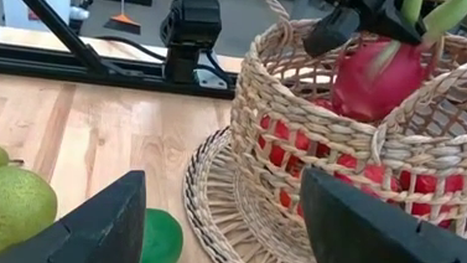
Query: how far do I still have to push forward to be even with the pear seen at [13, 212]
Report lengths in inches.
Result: around 8.2 inches
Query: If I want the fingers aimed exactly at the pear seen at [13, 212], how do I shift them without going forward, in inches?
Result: 6.5 inches left, 5.9 inches down
